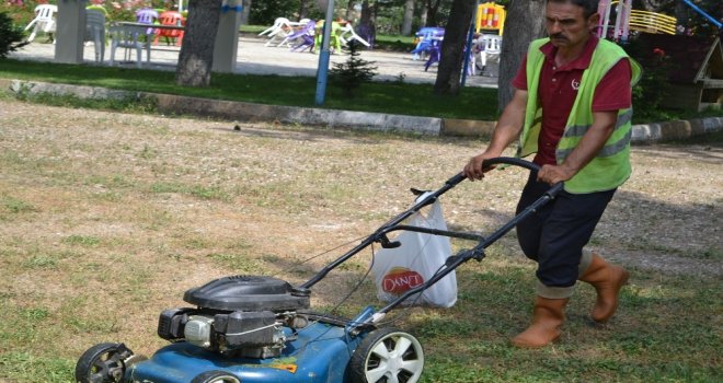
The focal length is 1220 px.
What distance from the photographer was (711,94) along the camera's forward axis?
65.2 feet

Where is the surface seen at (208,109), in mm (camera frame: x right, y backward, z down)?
(-1818, -14461, -971)

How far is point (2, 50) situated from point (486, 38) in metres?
13.8

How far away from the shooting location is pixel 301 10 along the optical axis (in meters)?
52.8

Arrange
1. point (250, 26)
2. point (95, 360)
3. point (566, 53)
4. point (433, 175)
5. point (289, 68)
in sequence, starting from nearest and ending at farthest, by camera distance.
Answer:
point (95, 360) → point (566, 53) → point (433, 175) → point (289, 68) → point (250, 26)

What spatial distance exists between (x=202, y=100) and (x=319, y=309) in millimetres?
8710

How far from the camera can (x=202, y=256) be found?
23.4 ft

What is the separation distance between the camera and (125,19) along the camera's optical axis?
3597 cm

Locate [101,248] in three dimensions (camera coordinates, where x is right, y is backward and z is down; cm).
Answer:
(-152, -712, 34)

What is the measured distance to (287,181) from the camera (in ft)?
32.5

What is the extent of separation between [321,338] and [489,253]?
336 centimetres

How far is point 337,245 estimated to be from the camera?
7781 millimetres

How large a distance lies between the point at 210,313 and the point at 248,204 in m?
4.58

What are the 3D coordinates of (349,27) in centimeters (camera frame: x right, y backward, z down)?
(-34, -3622, -488)

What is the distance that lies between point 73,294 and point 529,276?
266 cm

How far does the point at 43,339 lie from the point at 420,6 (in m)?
64.7

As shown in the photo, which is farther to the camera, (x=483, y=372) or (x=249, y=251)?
(x=249, y=251)

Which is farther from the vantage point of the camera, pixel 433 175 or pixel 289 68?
pixel 289 68

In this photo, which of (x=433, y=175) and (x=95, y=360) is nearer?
(x=95, y=360)

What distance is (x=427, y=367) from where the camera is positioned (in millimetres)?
5156

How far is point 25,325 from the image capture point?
5527mm

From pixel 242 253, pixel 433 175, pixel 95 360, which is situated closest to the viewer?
pixel 95 360

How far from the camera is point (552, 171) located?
5.24 meters
